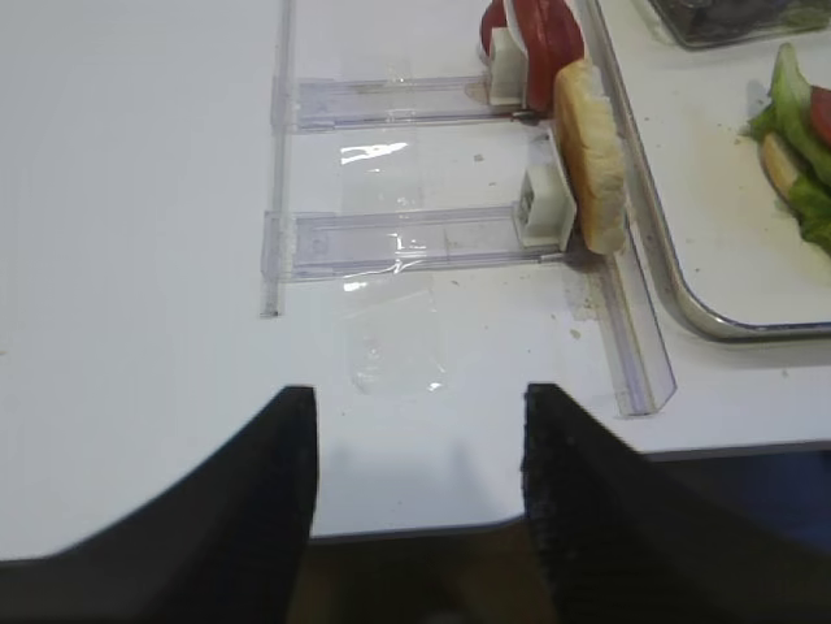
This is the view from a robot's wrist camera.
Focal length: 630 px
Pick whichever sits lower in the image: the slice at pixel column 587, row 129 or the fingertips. the fingertips
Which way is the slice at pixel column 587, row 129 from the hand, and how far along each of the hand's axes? 7 cm to the right, 3 cm up and 16 cm forward
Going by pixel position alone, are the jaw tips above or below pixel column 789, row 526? above
